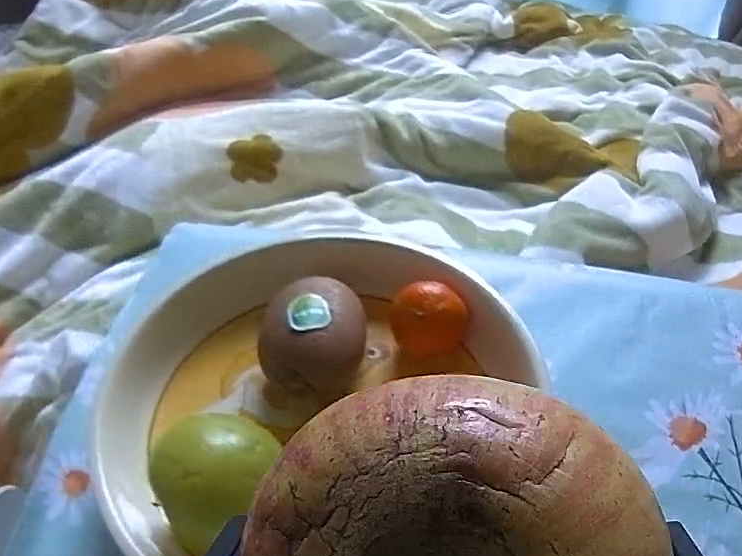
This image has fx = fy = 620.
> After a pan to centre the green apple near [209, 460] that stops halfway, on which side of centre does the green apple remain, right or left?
left
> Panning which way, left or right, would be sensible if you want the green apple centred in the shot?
left
